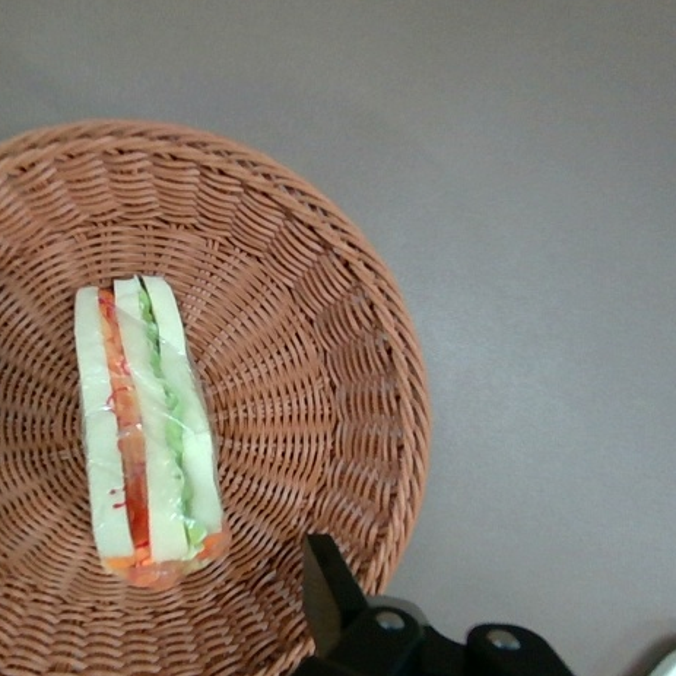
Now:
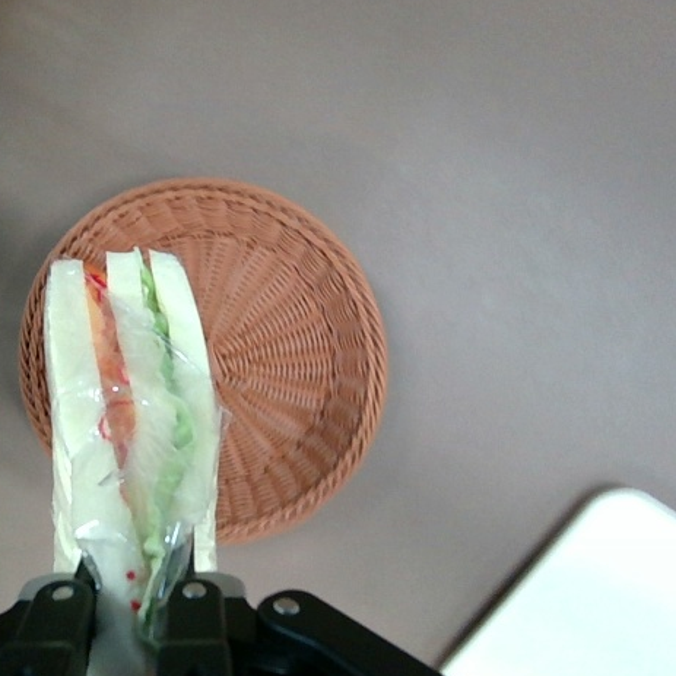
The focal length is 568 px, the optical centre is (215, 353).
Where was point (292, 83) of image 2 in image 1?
[306, 20]
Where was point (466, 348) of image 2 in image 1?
[518, 429]
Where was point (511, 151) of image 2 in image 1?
[598, 158]
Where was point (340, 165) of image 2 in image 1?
[366, 148]
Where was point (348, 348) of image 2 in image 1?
[363, 417]
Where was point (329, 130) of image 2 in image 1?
[353, 95]
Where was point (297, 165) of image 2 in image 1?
[303, 140]
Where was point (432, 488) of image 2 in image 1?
[456, 630]
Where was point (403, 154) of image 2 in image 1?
[454, 143]
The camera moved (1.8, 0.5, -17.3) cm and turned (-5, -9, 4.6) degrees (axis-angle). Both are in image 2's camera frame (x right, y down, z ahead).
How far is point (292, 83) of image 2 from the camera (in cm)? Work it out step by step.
Match in image 1: (306, 20)
Lens distortion: small
With the camera's turn undone = (306, 20) rotated by (5, 9, -4.6) degrees = (377, -75)
Shift in y = -75 − 83 = -158 px
Pixels from centre = -75 − 353 = -428 px
Depth = (focal length × move down − pixels from centre × move ahead) / shift = (568 × 0.5 − (-428) × (-17.3)) / (-158) = (284 − 7404.4) / (-158) = -7120.4 / (-158) = 45.1 cm
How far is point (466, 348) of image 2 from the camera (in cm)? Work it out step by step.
Match in image 1: (518, 429)
Lens distortion: small
With the camera's turn undone = (518, 429) rotated by (5, 9, -4.6) degrees = (645, 354)
Shift in x = 645 − 466 = 179 px
Pixels from centre = 645 − 215 = 430 px
Depth = (focal length × move right − pixels from centre × move ahead) / shift = (568 × 1.8 − 430 × (-17.3)) / 179 = (1022.4 − (-7439)) / 179 = 8461.4 / 179 = 47.3 cm
